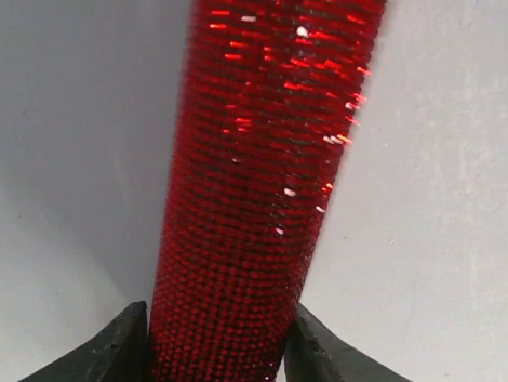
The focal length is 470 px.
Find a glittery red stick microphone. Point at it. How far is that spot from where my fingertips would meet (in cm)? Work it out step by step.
Where the fingertips would meet: pixel (217, 316), depth ≈ 14.9 cm
Glittery red stick microphone: pixel (278, 48), depth ≈ 8.9 cm
Forward = object depth − fingertip depth = 8.9 − 14.9 = -6.0 cm
Right of the fingertips ≈ 1.2 cm
Down from the fingertips ≈ -5.9 cm
Distance = √(forward² + right² + down²) = √((-6.0)² + 1.2² + (-5.9)²) = 8.5 cm
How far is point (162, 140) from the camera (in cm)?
13.1
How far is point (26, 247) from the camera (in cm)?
14.9
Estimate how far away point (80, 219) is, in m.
0.143
